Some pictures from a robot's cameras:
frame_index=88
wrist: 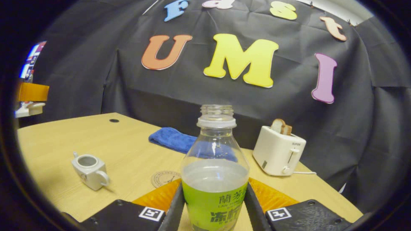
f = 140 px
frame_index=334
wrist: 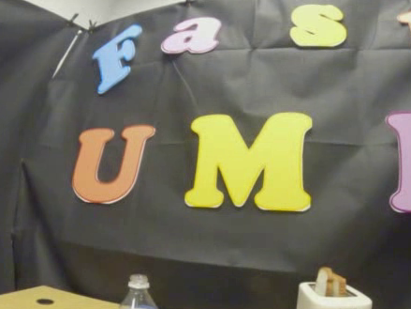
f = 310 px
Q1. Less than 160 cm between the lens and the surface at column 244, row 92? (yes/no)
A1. Yes.

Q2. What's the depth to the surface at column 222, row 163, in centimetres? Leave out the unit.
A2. 88.0

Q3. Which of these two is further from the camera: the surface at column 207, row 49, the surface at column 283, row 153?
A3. surface at column 207, row 49

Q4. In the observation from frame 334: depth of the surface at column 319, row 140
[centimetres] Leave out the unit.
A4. 79.6

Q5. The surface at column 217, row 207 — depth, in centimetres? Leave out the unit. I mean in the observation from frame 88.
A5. 8.8

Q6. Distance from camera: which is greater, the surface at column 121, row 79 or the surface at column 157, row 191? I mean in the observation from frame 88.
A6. surface at column 121, row 79

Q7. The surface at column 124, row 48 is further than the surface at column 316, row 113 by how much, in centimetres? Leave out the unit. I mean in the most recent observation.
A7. 43.6

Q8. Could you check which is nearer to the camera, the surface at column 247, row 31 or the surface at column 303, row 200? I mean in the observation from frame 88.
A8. surface at column 303, row 200

